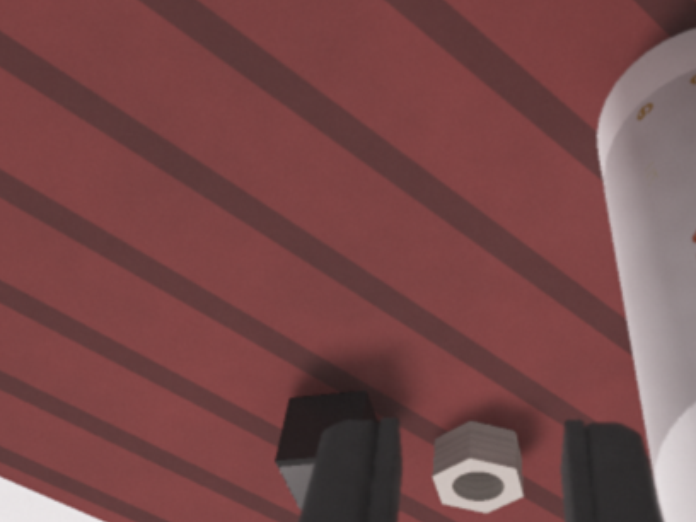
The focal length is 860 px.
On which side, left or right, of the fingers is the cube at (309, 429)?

Left!

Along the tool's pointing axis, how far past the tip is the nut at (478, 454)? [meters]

That'd be 0.109 meters.

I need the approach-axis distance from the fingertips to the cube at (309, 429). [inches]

4.2 inches from the fingertips.

